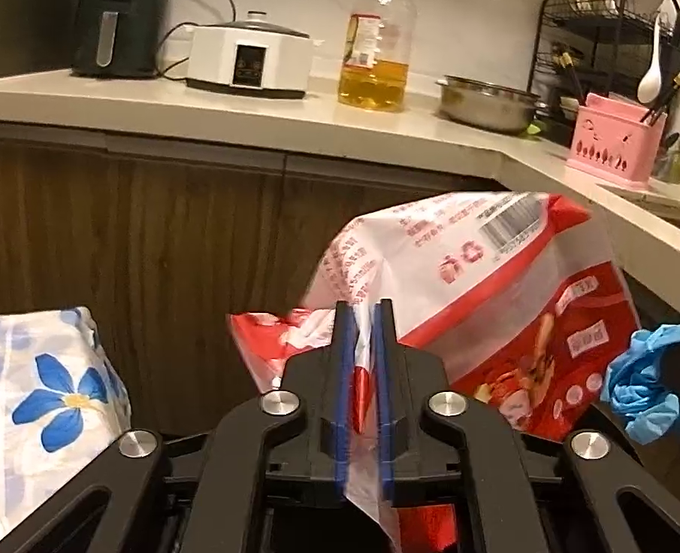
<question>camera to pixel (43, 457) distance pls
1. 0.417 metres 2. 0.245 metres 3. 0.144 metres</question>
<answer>2</answer>
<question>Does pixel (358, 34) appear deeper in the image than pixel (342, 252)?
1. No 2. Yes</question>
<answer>2</answer>
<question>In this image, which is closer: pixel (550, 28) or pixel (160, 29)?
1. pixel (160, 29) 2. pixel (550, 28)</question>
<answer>1</answer>
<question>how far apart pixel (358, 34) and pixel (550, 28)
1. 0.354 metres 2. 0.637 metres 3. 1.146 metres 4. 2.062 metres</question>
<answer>2</answer>
